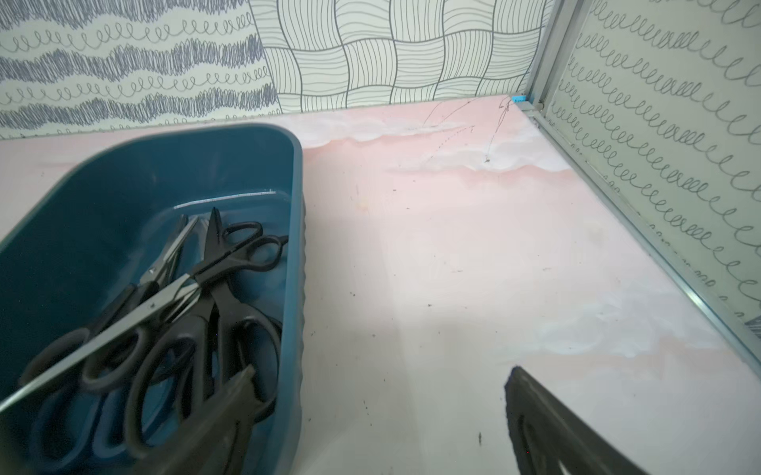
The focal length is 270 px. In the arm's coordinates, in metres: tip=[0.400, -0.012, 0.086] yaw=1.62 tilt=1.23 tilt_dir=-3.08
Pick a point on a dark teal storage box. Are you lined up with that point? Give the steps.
Dark teal storage box: pixel (123, 185)
Spot straight below the gripper: (382, 427)
Offset right in the image ≈ -0.214 m
Offset up in the image ≈ 0.149 m
Image right, in the arm's axes = (cos(yaw), sin(yaw)) = (cos(1.62), sin(1.62)) = (-0.049, 0.999)
Image up, in the arm's axes = (-sin(yaw), cos(yaw)) = (-0.999, -0.049)
Move = offset right × image right + offset up × image up = -0.214 × (-0.049, 0.999) + 0.149 × (-0.999, -0.049) = (-0.138, -0.221) m
Goal = tip + move = (0.400, -0.012) + (-0.138, -0.221) = (0.262, -0.233) m
Length of the move = √((-0.138)² + (-0.221)²) = 0.261 m
Lined up (within 0.02 m)? 0.261 ≥ 0.02, so no
